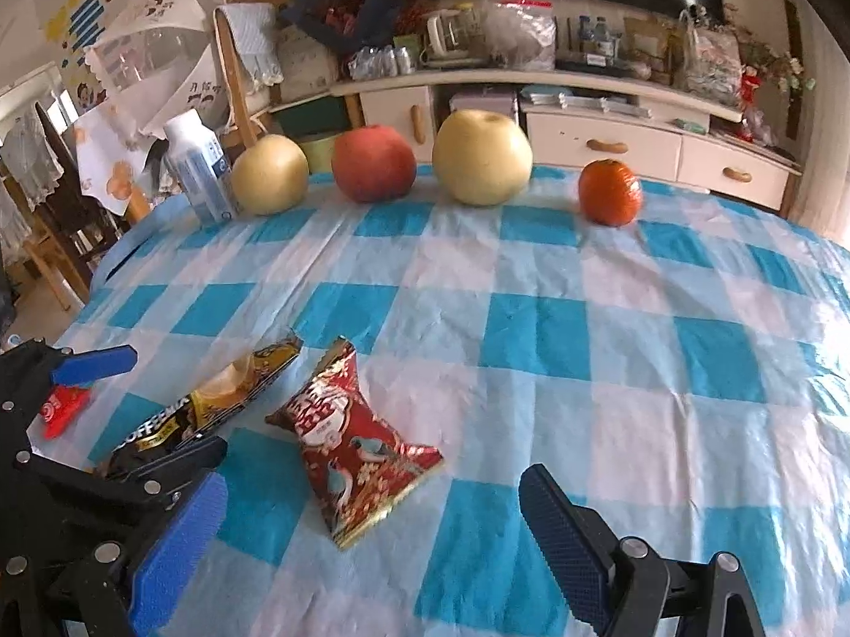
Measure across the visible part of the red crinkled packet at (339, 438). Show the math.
Actual size ≈ 5.8 cm
Edge pixels: (300, 390), (394, 505)
Size in pixels = √((394 − 300)² + (505 − 390)²) = 149 px
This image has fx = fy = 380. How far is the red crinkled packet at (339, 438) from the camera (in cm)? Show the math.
Depth = focal length × actual size ÷ size in pixels = 380 × 5.8 ÷ 149 = 14.8 cm
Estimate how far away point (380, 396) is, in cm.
17.9
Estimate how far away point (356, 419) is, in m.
0.14
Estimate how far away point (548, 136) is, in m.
0.96
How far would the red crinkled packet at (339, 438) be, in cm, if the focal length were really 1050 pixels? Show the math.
Depth = focal length × actual size ÷ size in pixels = 1050 × 5.8 ÷ 149 = 40.9 cm
